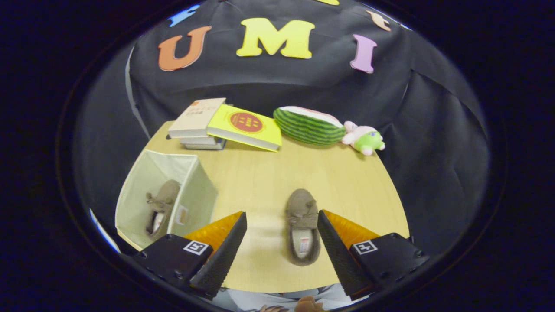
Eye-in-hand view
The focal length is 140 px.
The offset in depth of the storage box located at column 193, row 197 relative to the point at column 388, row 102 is -436 millimeters.
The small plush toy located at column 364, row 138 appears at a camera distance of 522 millimeters.
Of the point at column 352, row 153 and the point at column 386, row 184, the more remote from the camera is the point at column 352, row 153.
